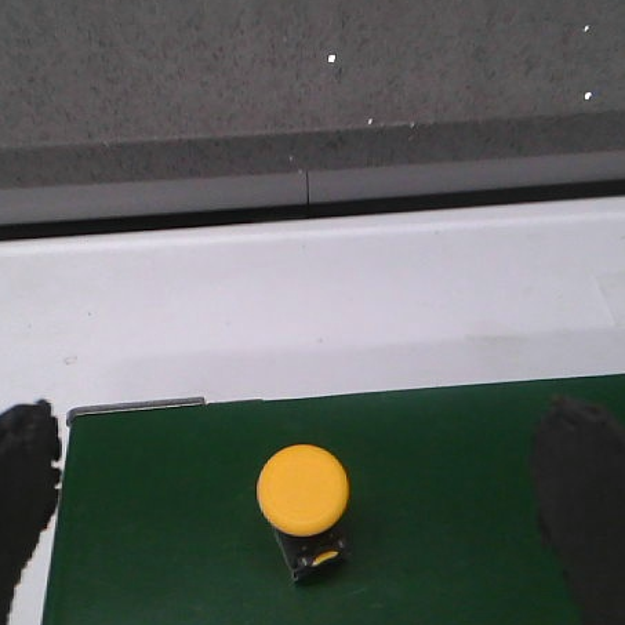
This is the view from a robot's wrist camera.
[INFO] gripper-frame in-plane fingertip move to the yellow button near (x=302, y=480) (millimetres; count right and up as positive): (4, -117)
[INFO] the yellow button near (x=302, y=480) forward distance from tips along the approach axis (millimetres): 164
